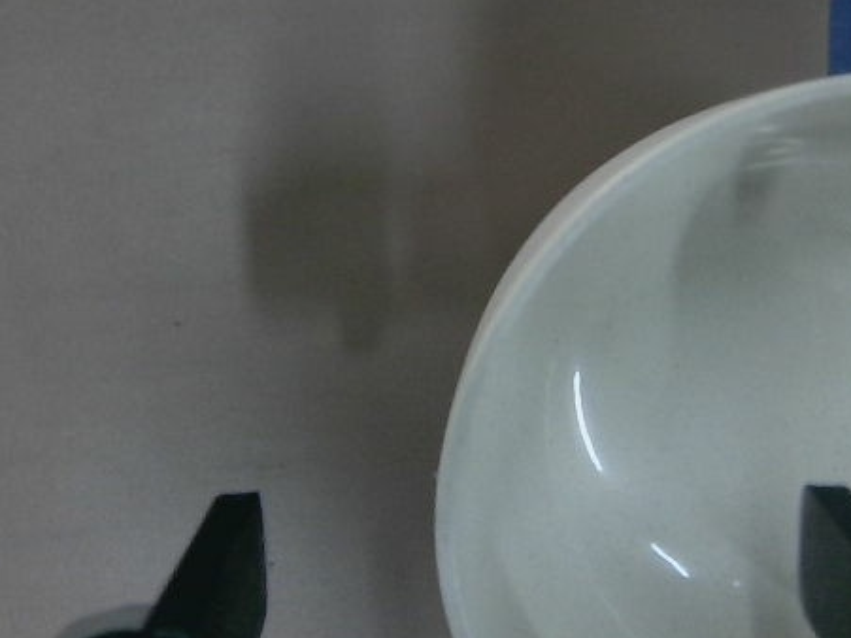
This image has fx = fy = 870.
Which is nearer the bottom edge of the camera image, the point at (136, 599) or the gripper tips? the point at (136, 599)
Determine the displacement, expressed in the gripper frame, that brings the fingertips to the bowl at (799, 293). right by 7.0 centimeters; up by 2.7 centimeters; forward by 5.6 centimeters
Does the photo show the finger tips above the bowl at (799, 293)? no
